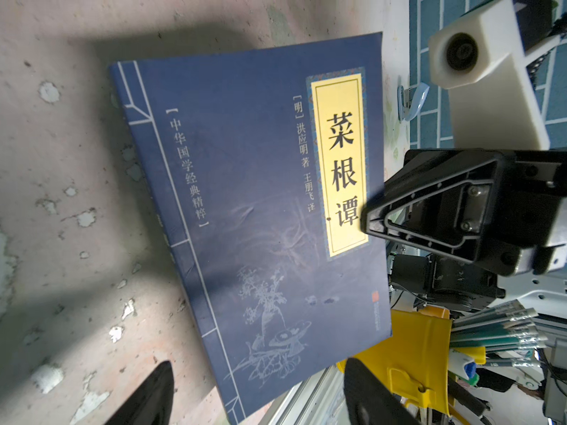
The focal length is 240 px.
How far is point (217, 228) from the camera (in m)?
0.109
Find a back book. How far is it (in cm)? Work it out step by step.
Pixel: (256, 129)
Opposite edges: (245, 51), (283, 391)
Size in pixels = √((283 − 245)² + (391 − 51)²) = 342 px
Physical size ≈ 17.2 cm
Depth = focal length × physical size ÷ size in pixels = 240 × 17.2 ÷ 342 = 12.1 cm
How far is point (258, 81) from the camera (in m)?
0.106
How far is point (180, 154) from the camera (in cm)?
9.7
